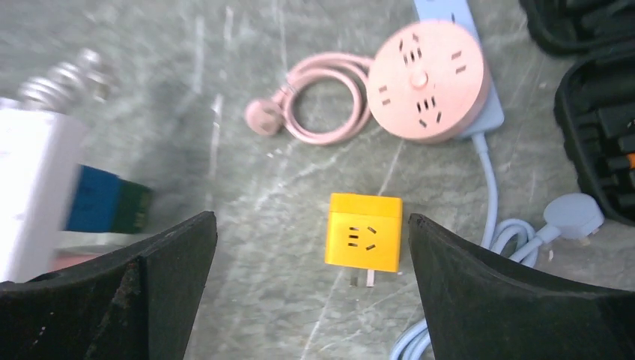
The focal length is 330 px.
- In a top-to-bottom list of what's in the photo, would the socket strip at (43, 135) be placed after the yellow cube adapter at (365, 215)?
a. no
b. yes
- a
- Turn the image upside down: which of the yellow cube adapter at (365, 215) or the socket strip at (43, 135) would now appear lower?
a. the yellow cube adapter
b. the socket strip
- b
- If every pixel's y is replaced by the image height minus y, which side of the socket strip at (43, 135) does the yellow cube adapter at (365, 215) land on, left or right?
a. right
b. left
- a
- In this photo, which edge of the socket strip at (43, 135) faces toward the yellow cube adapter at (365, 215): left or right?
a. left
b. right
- b
